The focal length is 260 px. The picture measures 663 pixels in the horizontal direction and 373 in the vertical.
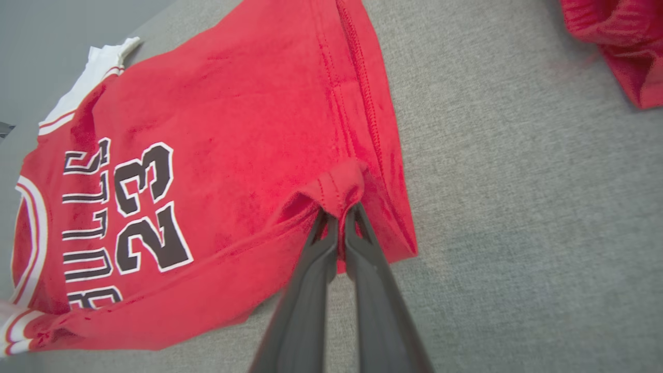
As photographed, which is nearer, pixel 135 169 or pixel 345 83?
pixel 345 83

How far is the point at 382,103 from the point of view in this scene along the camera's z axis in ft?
0.484

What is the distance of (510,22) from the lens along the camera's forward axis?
136mm

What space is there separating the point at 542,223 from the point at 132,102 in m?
0.287

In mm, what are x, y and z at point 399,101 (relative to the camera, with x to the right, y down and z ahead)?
(40, -48, 148)

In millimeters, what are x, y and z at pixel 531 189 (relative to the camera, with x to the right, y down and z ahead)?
(95, 2, 119)

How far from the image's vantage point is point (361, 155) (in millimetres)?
143

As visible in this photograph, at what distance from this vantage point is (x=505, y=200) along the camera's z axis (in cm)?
12.1

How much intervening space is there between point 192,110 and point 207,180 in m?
0.059

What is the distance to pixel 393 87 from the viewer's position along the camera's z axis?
151mm

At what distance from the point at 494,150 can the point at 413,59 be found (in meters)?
0.071

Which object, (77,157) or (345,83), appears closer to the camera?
(345,83)

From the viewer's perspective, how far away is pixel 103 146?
0.720 ft

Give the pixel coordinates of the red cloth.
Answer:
[617, 47]

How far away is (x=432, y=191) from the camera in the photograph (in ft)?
0.434

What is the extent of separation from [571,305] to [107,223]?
0.309 metres

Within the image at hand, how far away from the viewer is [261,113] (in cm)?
17.1
